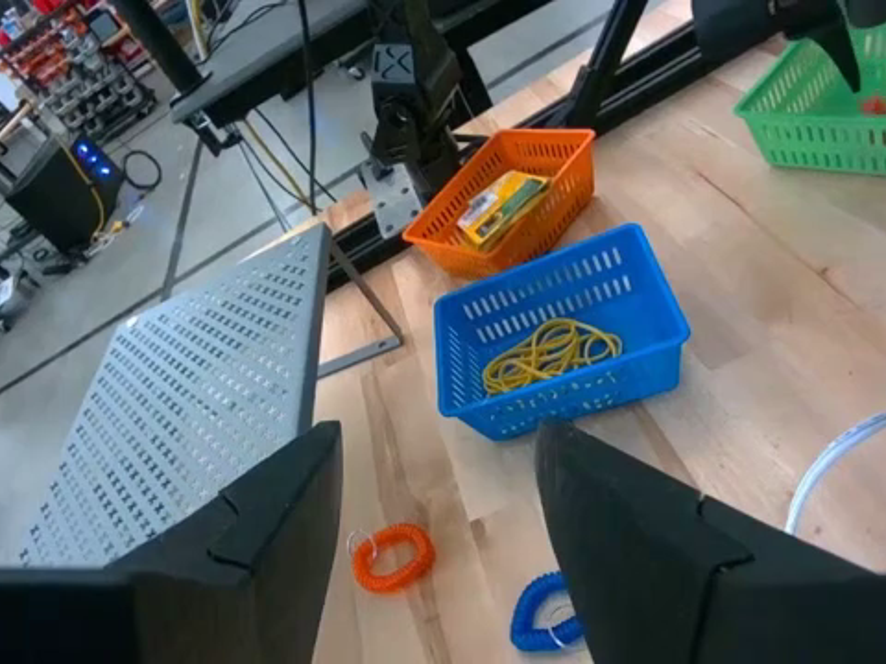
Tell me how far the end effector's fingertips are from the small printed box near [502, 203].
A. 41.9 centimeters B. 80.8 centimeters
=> A
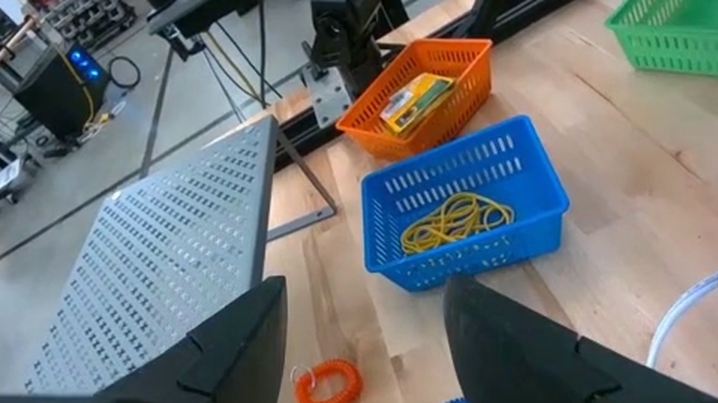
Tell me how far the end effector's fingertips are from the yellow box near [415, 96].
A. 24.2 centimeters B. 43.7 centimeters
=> B
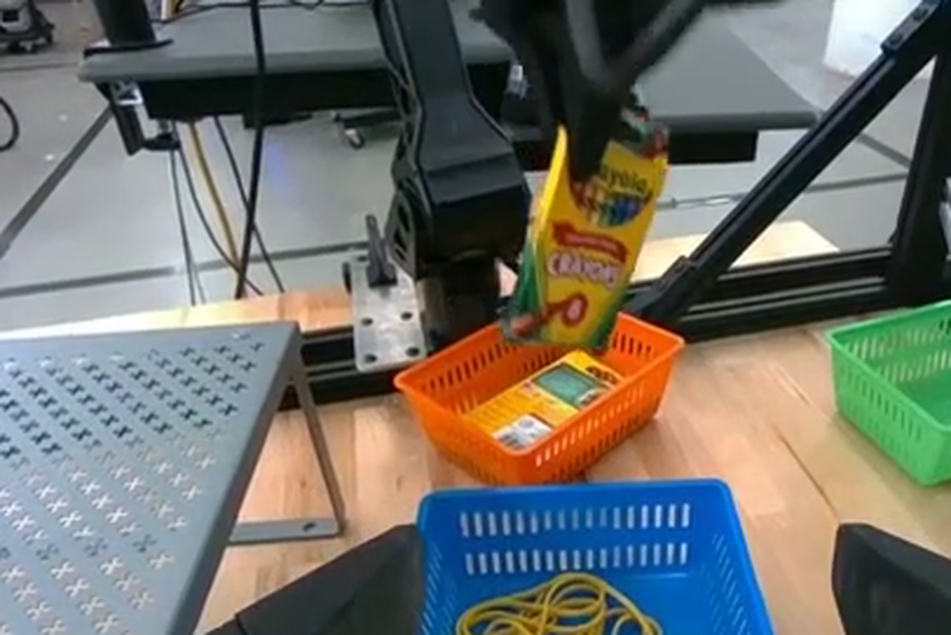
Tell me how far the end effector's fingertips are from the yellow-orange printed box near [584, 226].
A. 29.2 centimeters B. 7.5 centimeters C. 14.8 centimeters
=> A
